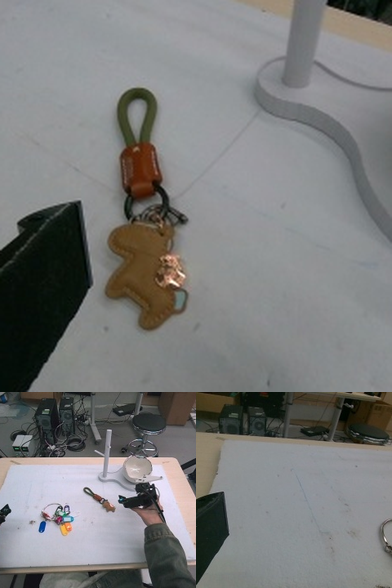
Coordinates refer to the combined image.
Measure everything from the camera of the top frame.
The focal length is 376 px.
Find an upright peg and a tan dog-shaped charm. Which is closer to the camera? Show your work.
Upright peg: at (310, 54), depth ≈ 25.5 cm
Tan dog-shaped charm: at (142, 253), depth ≈ 19.9 cm
Comparison: 19.9 < 25.5
Closer: tan dog-shaped charm
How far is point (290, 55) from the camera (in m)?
0.259
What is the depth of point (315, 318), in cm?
18.9
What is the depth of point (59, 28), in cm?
34.3
